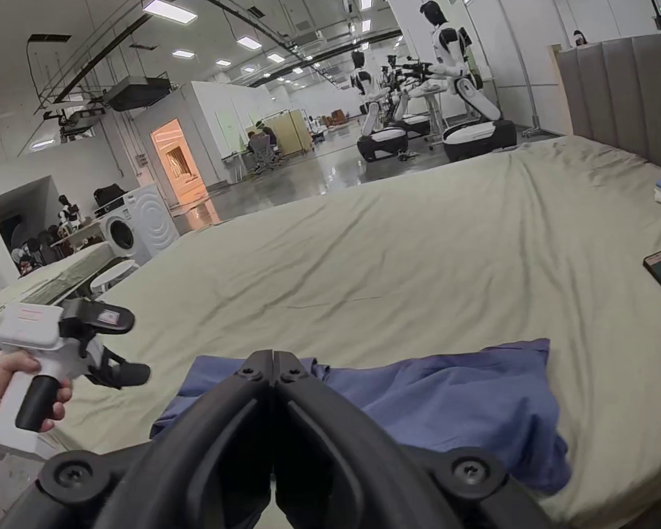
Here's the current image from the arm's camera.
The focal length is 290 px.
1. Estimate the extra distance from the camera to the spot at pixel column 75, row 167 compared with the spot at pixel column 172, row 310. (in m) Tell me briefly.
Close to 4.35 m.
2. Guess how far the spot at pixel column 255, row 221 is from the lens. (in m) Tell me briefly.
Depth: 1.17 m.
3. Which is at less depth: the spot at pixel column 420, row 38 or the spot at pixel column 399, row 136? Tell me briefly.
Closer: the spot at pixel column 399, row 136
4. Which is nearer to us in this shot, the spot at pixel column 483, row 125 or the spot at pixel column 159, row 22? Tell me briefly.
The closer one is the spot at pixel column 483, row 125.
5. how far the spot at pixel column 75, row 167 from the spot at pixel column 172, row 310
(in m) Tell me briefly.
The distance is about 7.82 m.
